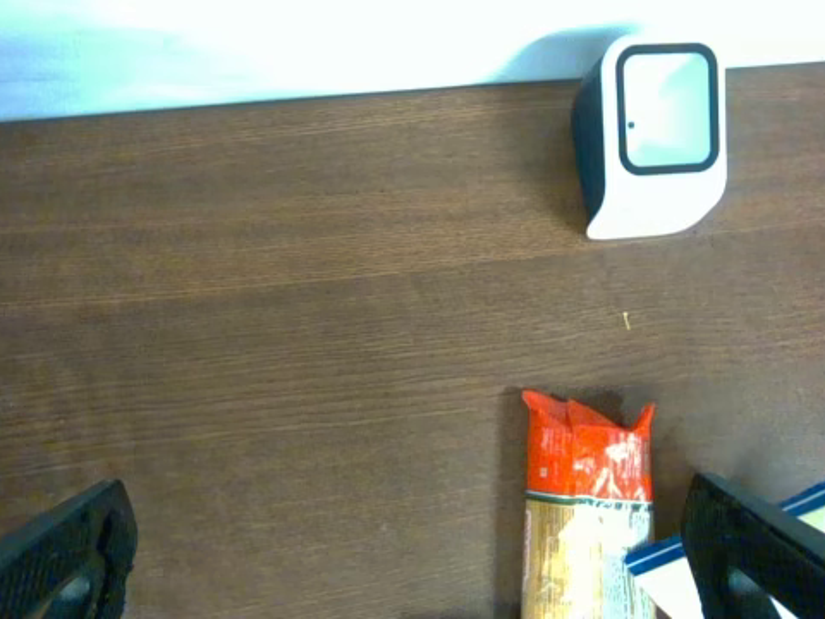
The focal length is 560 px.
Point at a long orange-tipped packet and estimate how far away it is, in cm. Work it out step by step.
Pixel: (588, 473)
Endpoints: (526, 504), (650, 504)
Apparent span = 650 - 526 = 124 px
True span ~ 7.9 cm
Depth = focal length * true span / apparent span = 560 * 7.9 / 124 = 35.7 cm
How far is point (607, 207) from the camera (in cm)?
38.7
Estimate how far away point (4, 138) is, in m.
0.409
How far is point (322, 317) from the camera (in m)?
0.402
